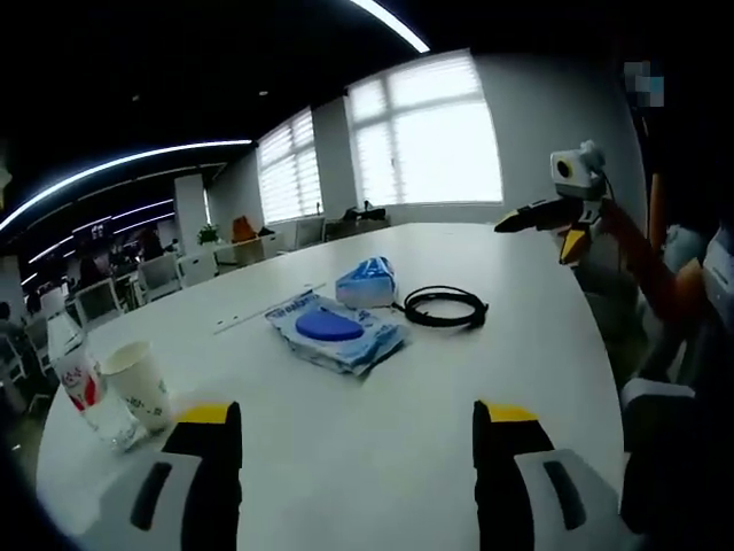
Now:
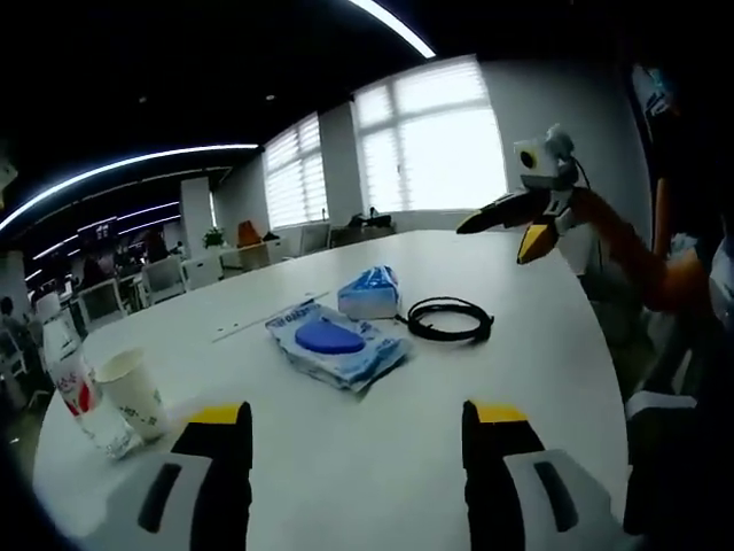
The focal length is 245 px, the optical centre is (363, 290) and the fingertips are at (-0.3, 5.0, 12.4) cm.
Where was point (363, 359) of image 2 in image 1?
[362, 344]
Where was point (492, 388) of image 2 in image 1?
[490, 374]
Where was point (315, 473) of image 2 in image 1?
[320, 456]
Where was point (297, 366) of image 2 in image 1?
[299, 353]
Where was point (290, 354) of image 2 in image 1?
[292, 342]
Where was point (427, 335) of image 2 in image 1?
[423, 322]
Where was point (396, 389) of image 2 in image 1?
[396, 374]
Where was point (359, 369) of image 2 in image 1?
[359, 354]
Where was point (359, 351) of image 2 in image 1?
[358, 338]
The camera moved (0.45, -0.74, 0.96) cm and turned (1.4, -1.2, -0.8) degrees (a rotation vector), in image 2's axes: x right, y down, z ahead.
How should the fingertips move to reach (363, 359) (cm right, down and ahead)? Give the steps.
Match in image 1: (362, 344)
Lens distortion: small
Without the rotation = (362, 344) rotated by (-1.4, 1.2, 0.8) degrees = (366, 350)
Shift in y = 350 - 359 = -9 px, too small to triangulate
Depth by eye ~ 26.7 cm
Right of the camera = (x - centre x) * depth / focal length = (363 - 363) * 26.7 / 245 = 0.0 cm
Down from the camera = (y - centre y) * depth / focal length = (359 - 290) * 26.7 / 245 = 7.5 cm
From the fingertips = (right, down, depth) - fingertips = (0.0, 7.5, 26.7) - (-0.3, 5.0, 12.4) = (0.3, 2.5, 14.3) cm
If I closed now, would that point be between the fingertips? no
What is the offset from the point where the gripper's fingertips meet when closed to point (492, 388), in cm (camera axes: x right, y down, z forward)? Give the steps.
Match in image 1: (490, 374)
Lens distortion: too large to triangulate
Depth by eye ~ 21.1 cm
Right of the camera ~ 13.3 cm
Down from the camera ~ 10.0 cm
From the fingertips = (right, down, depth) - fingertips = (13.3, 10.0, 21.1) - (-0.3, 5.0, 12.4) = (13.6, 5.0, 8.7) cm
If I closed now, would that point be between the fingertips? no
